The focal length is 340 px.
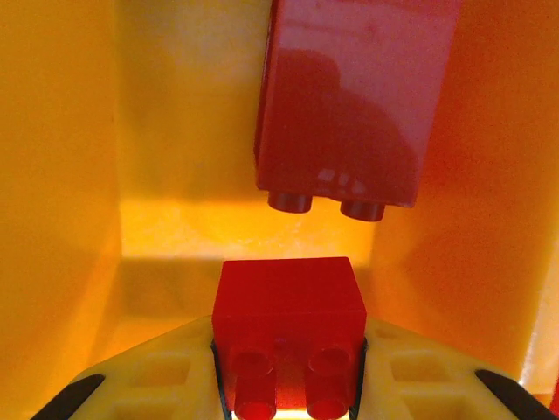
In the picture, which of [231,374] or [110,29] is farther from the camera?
[110,29]

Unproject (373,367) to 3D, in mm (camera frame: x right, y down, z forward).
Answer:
(17, 30, 64)

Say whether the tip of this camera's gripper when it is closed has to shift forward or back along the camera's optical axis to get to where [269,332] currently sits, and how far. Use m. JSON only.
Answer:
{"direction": "back", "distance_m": 0.025}

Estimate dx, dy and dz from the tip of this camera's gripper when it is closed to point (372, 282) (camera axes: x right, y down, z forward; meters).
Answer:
(0.035, -0.005, 0.045)

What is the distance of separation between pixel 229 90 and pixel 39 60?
5.8cm

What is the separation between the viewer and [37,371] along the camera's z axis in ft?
0.253

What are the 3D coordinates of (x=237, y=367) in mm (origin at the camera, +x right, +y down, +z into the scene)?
(-9, 32, 69)

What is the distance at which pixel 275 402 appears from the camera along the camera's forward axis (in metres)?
0.074

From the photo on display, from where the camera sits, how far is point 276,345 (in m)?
0.070

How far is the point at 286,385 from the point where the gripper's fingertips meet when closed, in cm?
2.0

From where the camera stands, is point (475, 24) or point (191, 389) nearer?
point (191, 389)

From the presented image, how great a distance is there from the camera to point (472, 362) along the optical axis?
0.213 feet

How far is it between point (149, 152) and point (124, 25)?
0.041m

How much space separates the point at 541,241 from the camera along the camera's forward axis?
0.212 feet

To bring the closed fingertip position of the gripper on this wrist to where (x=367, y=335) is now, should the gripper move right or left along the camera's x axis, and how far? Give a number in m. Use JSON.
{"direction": "right", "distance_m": 0.018}

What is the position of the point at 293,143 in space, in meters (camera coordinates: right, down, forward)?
(0.002, -0.014, 0.068)

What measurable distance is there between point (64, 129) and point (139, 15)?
5.1cm

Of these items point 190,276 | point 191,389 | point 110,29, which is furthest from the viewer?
point 190,276

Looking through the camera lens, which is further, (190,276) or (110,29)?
(190,276)

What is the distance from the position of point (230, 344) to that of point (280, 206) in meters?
0.031

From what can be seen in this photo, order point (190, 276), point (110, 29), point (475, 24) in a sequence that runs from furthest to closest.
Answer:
point (190, 276), point (110, 29), point (475, 24)

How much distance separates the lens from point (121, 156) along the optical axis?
4.67 inches

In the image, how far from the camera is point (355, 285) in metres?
0.076

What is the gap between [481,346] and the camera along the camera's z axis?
0.079 metres

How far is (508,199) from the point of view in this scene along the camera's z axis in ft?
0.237

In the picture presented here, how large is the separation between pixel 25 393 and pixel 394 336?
0.268 feet
